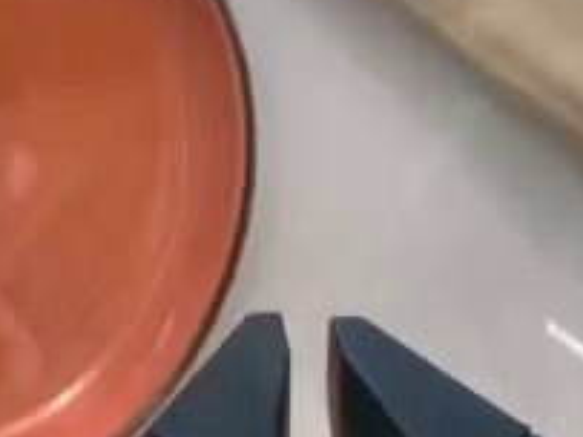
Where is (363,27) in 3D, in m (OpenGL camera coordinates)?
(0.027, 0.072, -0.355)

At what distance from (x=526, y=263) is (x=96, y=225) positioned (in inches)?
6.03

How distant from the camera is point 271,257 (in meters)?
0.347

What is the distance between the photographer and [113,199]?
1.084ft

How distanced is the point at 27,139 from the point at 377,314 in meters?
0.142

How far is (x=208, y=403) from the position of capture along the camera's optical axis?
81 mm

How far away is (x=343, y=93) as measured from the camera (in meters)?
0.352

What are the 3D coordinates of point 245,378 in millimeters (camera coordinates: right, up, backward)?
(-4, -15, -86)

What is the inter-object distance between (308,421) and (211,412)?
0.265 m

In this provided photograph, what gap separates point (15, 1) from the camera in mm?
335

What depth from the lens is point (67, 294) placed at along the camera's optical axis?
0.325 m

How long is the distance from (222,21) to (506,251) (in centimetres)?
12.9

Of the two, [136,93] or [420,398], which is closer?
[420,398]

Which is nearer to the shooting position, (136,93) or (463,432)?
(463,432)

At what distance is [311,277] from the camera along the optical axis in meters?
0.344

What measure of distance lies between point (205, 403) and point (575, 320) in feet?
0.899

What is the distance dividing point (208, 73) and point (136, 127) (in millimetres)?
32

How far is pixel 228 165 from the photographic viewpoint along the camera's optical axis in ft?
1.067

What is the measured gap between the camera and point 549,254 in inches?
13.25

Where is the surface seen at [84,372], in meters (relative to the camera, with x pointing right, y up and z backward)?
(-0.071, -0.052, -0.317)
